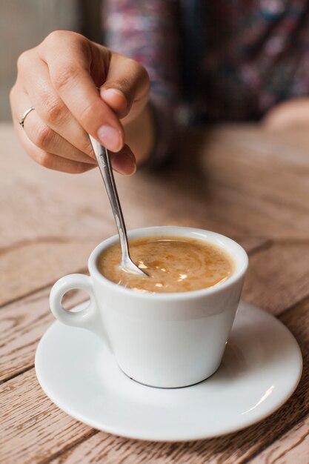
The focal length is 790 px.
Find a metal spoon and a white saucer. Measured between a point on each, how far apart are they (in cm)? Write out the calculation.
Metal spoon: pixel (115, 206), depth ≈ 45.8 cm
White saucer: pixel (178, 408), depth ≈ 40.8 cm
Difference across the image ≈ 11.2 cm
Depth difference = 45.8 - 40.8 = 5.0 cm
Distance = √(difference across the image² + depth difference²) = √(11.2² + 5.0²) = 12.3 cm
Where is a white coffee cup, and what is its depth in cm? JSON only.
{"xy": [158, 316], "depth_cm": 41.4}
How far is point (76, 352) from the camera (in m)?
0.46
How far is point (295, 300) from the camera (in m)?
0.53
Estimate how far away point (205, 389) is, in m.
0.43
